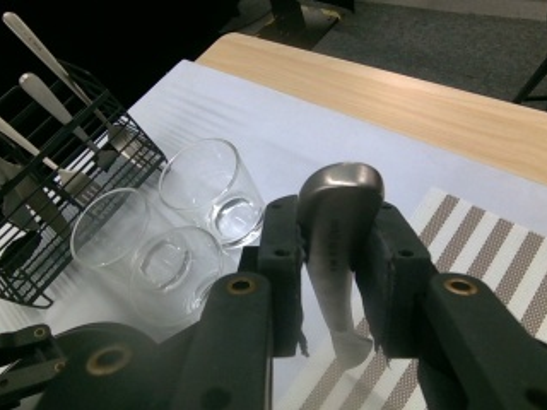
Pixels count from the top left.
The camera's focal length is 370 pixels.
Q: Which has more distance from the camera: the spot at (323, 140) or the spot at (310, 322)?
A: the spot at (323, 140)
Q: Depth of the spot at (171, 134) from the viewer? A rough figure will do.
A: 48 cm
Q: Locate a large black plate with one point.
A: large black plate not visible
